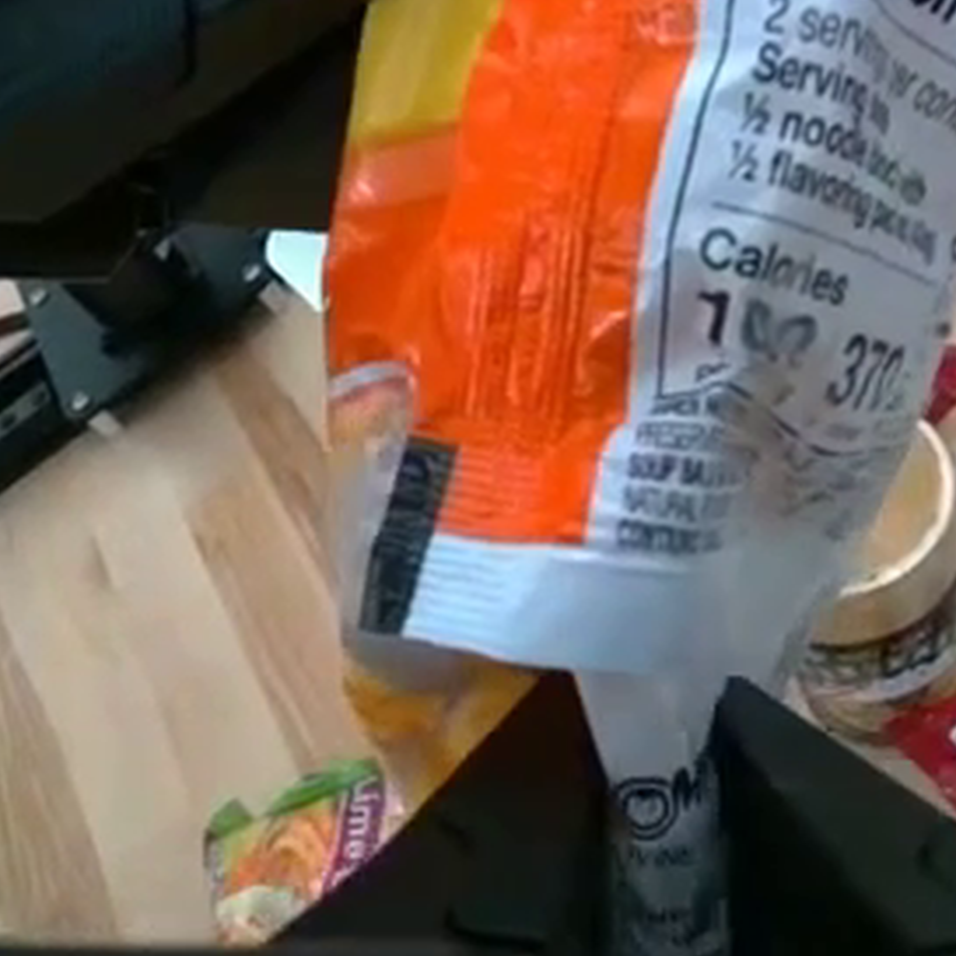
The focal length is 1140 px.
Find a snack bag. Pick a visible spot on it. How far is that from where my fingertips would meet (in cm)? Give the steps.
Where the fingertips would meet: at (659, 724), depth ≈ 10.9 cm
Snack bag: at (681, 85), depth ≈ 8.1 cm
Ahead = object depth − fingertip depth = 8.1 − 10.9 = -2.8 cm
Right of the fingertips ≈ -0.1 cm
Down from the fingertips ≈ -5.0 cm
Total distance = √(ahead² + right² + down²) = √((-2.8)² + (-0.1)² + (-5.0)²) = 5.7 cm
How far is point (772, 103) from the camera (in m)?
0.08
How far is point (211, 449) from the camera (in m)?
0.55
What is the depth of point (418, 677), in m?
0.10
